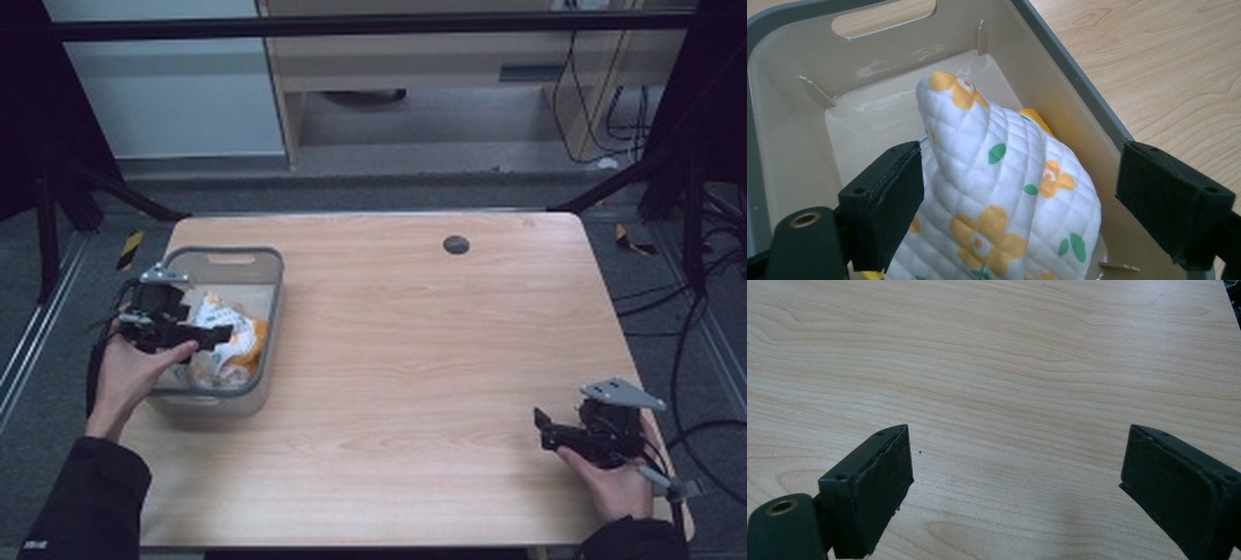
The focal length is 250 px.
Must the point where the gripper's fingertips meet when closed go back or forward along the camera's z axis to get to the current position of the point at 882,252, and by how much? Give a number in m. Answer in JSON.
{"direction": "back", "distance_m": 0.045}

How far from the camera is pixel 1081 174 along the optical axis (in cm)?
14.0

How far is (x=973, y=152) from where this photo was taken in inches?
4.06

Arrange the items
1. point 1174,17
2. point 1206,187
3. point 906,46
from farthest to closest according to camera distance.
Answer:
point 1174,17 → point 906,46 → point 1206,187

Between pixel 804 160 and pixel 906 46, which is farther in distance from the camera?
pixel 906 46

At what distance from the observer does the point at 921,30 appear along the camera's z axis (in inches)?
8.87

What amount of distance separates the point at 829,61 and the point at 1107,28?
11.70 inches

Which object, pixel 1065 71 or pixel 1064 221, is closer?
pixel 1064 221

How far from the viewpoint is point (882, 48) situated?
223 millimetres

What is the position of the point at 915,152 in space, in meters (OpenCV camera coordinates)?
(-0.028, 0.005, 0.091)

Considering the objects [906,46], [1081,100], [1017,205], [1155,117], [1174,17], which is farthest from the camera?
[1174,17]

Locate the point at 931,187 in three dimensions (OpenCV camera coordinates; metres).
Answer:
(-0.027, 0.021, 0.110)

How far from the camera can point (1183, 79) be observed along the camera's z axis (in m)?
0.275

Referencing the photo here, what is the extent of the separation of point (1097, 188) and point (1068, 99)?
0.220ft

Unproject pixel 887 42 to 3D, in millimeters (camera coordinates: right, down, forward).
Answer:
(-93, -85, 221)

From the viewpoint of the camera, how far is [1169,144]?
0.793 ft

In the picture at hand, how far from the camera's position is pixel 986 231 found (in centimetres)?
9.9

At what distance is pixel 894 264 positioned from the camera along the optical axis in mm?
121

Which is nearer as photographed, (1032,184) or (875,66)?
(1032,184)

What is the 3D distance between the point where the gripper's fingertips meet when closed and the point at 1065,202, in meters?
0.035

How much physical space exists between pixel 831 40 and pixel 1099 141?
0.702 ft

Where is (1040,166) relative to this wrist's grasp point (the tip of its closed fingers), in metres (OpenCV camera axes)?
(0.012, 0.006, 0.007)

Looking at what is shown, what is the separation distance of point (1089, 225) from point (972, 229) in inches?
2.24

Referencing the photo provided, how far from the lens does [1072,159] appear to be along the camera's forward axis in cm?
14.9

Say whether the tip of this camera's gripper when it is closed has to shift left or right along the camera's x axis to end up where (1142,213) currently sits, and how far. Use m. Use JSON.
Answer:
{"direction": "right", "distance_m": 0.039}

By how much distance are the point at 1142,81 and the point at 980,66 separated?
0.576ft

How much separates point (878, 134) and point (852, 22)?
0.150 meters
